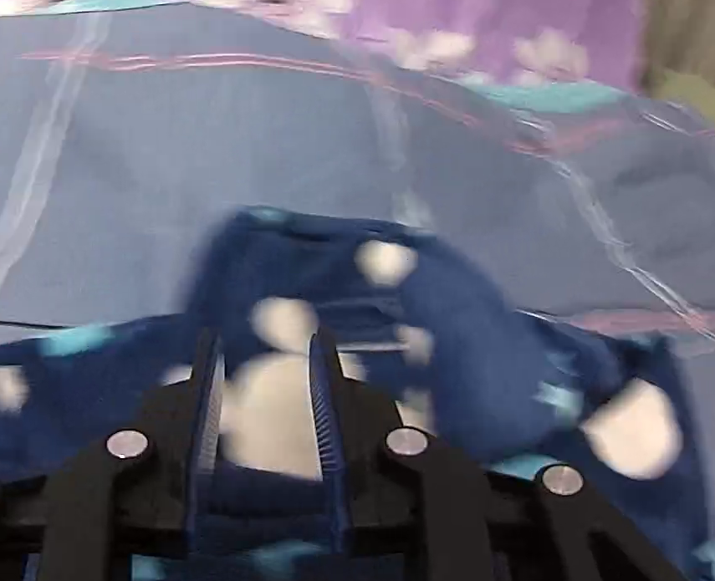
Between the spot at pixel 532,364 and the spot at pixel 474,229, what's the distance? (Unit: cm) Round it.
26cm
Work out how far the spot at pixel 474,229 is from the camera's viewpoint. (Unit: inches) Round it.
19in
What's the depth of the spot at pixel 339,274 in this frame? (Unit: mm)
270mm
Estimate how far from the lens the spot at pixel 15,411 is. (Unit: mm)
156mm
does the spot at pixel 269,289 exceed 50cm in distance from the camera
Nope
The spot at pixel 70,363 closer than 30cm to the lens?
Yep
